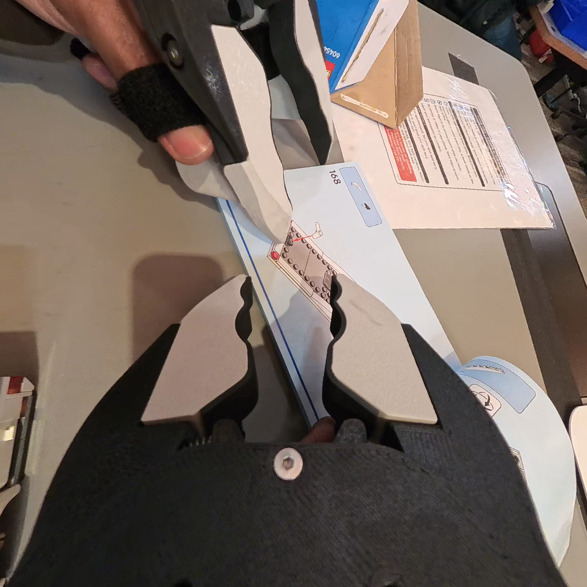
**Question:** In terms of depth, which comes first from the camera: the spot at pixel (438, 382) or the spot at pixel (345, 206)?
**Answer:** the spot at pixel (438, 382)

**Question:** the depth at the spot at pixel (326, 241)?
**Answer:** about 17.8 centimeters

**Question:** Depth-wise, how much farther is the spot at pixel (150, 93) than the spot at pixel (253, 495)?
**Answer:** about 5.0 centimeters

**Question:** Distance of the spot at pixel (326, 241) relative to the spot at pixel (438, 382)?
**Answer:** about 12.5 centimeters

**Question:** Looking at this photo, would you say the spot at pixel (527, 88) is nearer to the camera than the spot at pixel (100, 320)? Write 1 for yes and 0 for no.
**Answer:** 0

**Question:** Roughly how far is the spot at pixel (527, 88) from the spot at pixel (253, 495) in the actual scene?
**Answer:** about 63.5 centimeters

